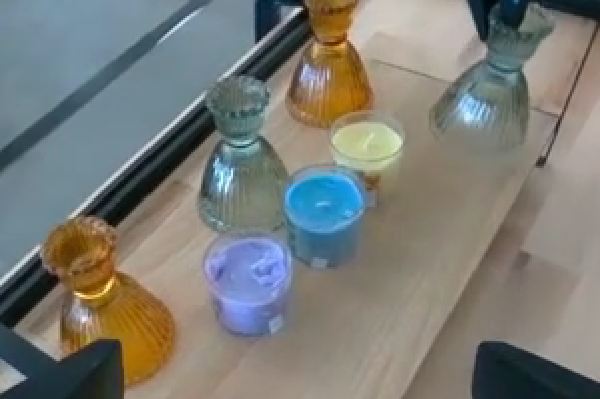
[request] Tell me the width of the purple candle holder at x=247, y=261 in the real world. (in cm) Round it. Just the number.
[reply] 5
